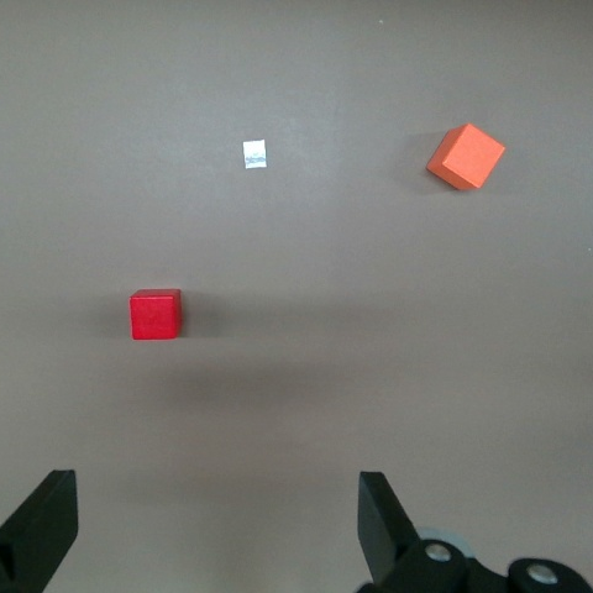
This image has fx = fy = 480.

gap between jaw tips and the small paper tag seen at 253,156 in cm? about 44.0 cm
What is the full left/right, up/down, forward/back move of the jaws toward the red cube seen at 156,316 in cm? left 9.2 cm; up 1.4 cm; forward 36.2 cm
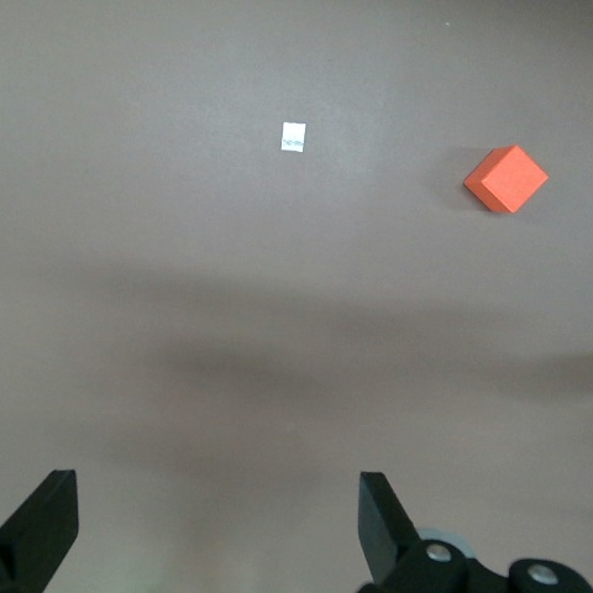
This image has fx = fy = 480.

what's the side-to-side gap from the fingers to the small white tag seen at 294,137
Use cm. right 5.9 cm
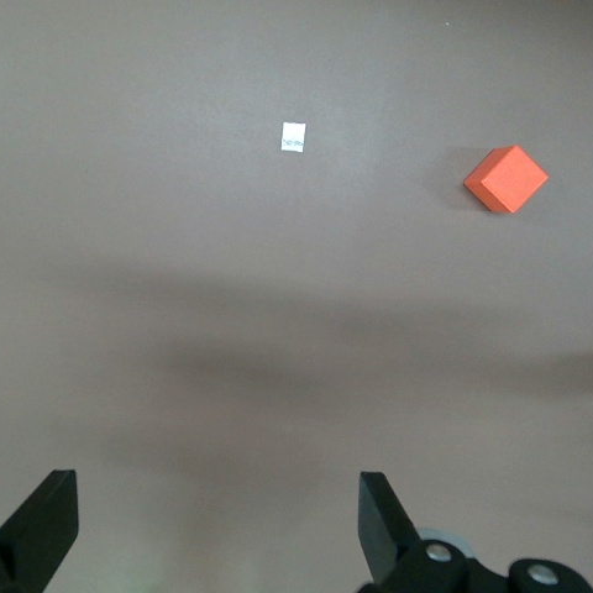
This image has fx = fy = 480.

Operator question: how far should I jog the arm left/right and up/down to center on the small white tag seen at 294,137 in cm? right 5.9 cm; up 21.0 cm
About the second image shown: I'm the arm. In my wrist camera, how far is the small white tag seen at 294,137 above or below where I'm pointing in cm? up 21.0 cm
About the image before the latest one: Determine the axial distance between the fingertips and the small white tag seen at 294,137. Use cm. about 38.2 cm
